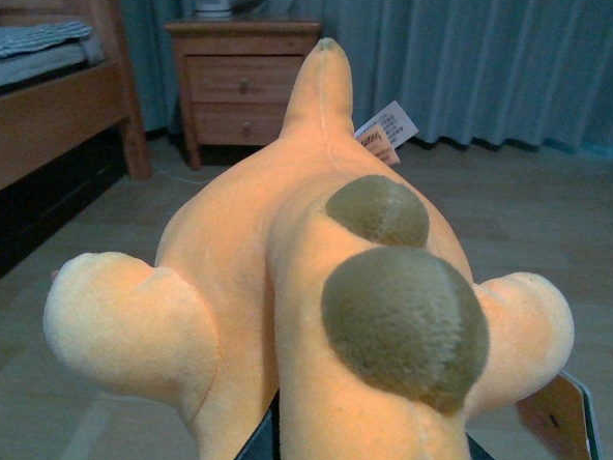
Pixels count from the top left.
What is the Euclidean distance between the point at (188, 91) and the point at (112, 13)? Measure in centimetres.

34.4 cm.

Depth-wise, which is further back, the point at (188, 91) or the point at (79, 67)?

The point at (188, 91).

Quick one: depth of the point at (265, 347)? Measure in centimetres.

11.6 cm.

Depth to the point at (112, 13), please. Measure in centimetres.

116.1 cm.

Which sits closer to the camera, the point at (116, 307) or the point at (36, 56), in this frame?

The point at (116, 307).

